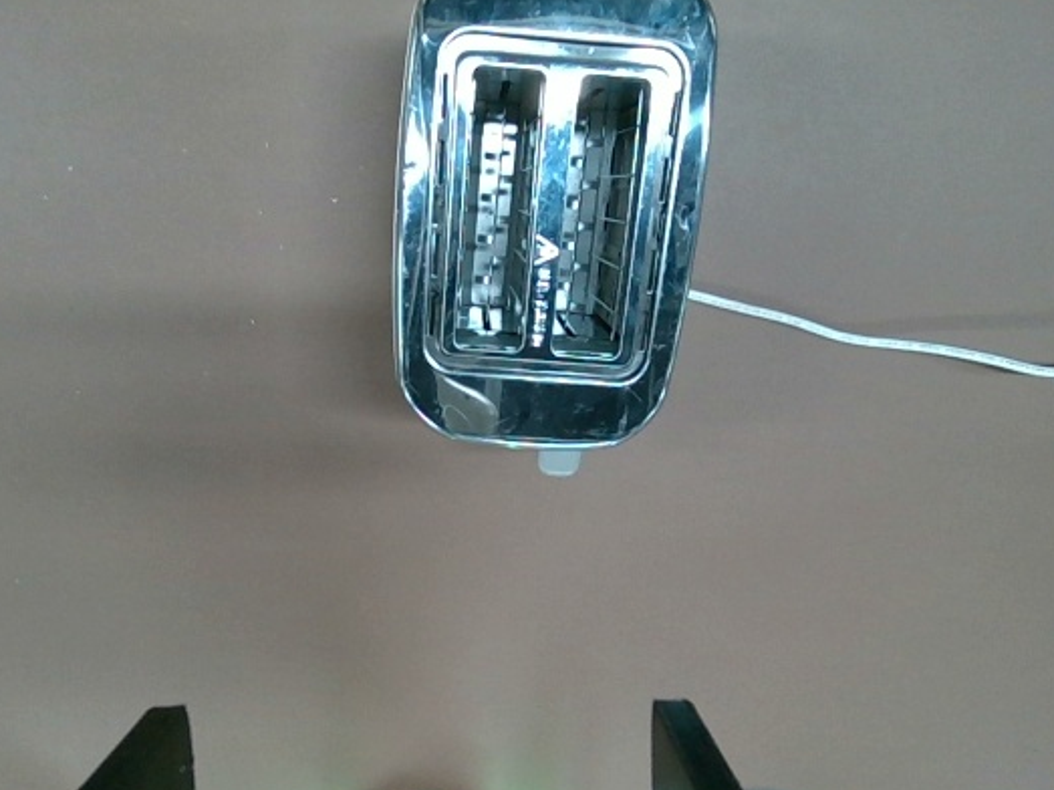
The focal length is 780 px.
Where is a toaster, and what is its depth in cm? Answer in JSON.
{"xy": [553, 198], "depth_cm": 39.1}
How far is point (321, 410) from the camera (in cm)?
61.0
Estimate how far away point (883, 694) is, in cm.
68.5
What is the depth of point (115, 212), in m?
0.566
